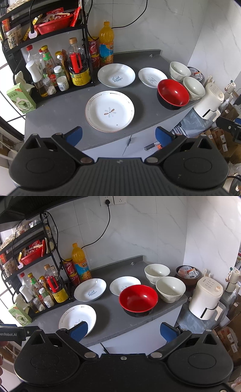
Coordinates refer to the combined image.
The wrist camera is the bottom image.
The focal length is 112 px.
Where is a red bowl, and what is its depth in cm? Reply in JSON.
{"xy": [138, 299], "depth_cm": 53.1}
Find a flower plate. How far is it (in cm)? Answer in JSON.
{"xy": [77, 316], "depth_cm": 52.0}
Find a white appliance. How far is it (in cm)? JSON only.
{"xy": [205, 298], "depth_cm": 56.6}
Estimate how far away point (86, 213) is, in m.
0.513
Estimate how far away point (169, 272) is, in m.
0.586
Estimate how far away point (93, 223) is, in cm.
57.4
